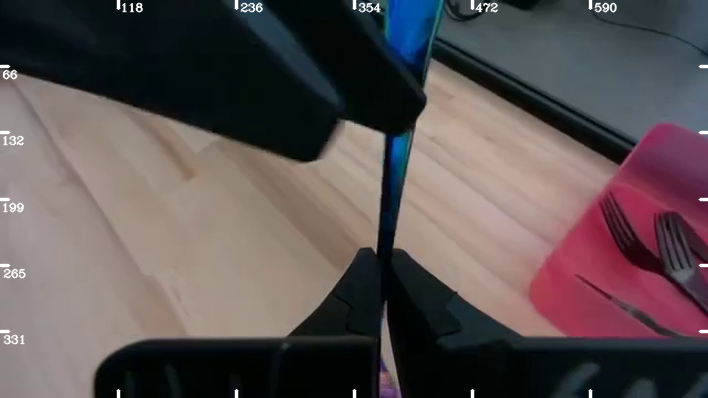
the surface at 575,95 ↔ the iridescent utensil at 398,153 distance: 1.956 meters.
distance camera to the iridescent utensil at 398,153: 0.092 meters.
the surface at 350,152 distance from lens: 0.352 meters.
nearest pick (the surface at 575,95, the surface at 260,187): The surface at 260,187.
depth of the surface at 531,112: 0.389 meters.
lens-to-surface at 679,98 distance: 1.660 meters.
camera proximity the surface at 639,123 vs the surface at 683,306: The surface at 683,306.
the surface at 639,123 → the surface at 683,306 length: 1.713 meters.
